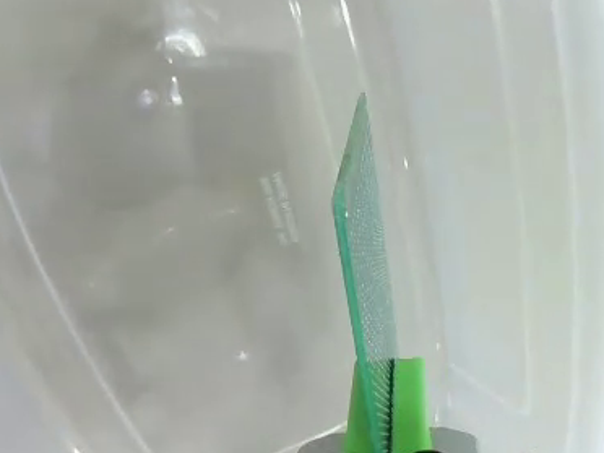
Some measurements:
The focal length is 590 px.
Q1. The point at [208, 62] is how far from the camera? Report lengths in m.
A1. Roughly 0.206 m.

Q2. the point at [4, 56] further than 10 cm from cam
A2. Yes.

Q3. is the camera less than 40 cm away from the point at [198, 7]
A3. Yes.

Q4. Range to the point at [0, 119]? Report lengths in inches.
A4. Somewhere near 7.0 in.

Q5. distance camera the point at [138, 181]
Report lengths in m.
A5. 0.208 m.

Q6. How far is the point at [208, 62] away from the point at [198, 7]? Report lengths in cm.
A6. It's about 2.1 cm.

